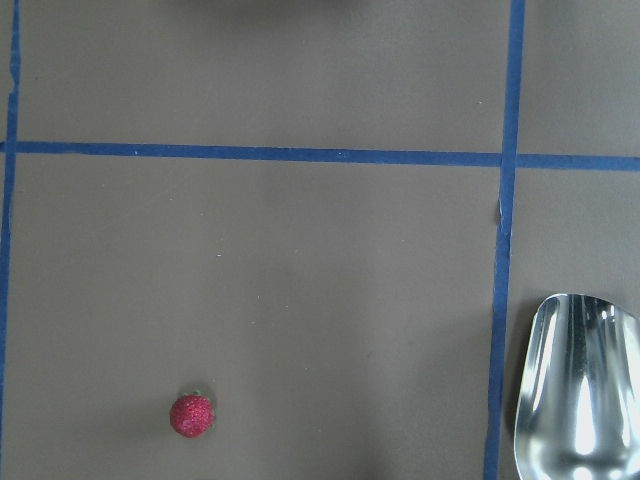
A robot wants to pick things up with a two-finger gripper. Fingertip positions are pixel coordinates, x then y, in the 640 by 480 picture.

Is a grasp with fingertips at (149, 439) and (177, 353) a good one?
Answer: No

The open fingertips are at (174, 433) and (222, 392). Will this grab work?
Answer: Yes

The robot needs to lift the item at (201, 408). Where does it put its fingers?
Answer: [[173, 385], [218, 436]]

